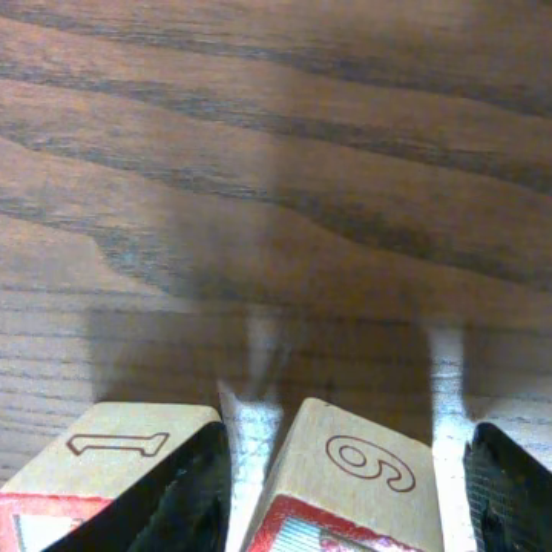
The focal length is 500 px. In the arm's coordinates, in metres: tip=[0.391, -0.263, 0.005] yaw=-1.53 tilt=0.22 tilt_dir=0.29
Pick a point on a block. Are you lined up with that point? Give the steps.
Block: pixel (348, 499)
Where the gripper would land: (338, 452)
Gap right in the picture ~ 0.003 m
Gap up in the picture ~ 0.001 m
Picture right, in the arm's axes = (cos(yaw), sin(yaw)) = (cos(-1.53), sin(-1.53)) = (0.041, -0.999)
Picture up, in the arm's axes = (-sin(yaw), cos(yaw)) = (0.999, 0.041)
Move = gap right * picture right + gap up * picture up = 0.003 * (0.041, -0.999) + 0.001 * (0.999, 0.041) = (0.001, -0.003) m
New position = tip + move = (0.391, -0.263) + (0.001, -0.003) = (0.392, -0.266) m
Length of the move = sqrt(0.001**2 + (-0.003)**2) = 0.003 m
Lined up (within 0.02 m)? 0.003 < 0.02, so yes
